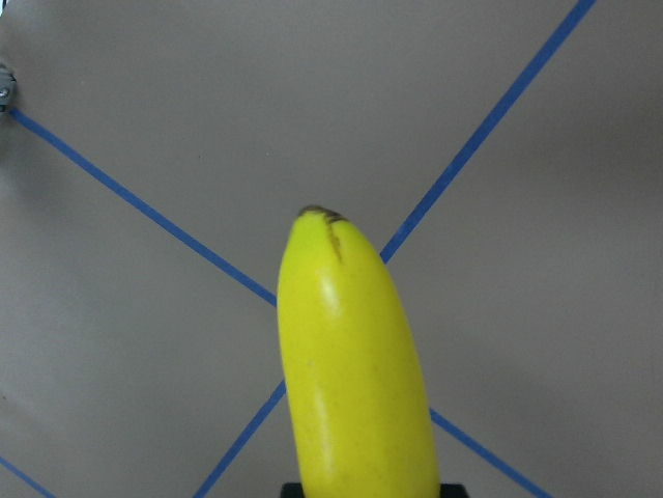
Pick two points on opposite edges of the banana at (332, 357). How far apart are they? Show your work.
Real size ≈ 3.9 cm
Opposite edges: (282, 366), (413, 345)
Size in the image = √((413 - 282)² + (366 - 345)²) = 133 px
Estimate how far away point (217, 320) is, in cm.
46.8
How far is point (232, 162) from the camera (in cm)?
42.4
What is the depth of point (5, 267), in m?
0.502
